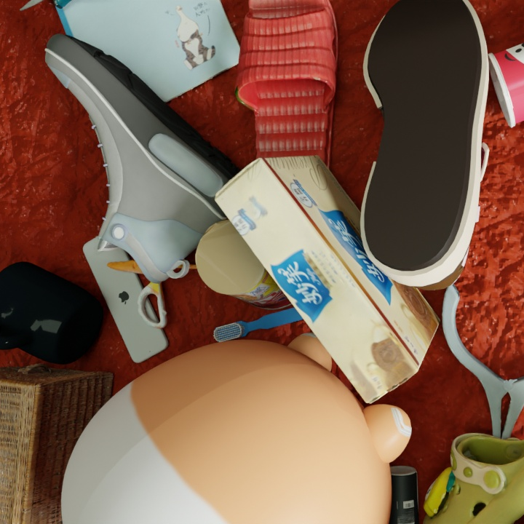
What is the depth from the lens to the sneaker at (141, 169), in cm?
68.2
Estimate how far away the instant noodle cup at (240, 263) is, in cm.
64.0
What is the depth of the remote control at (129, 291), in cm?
72.8
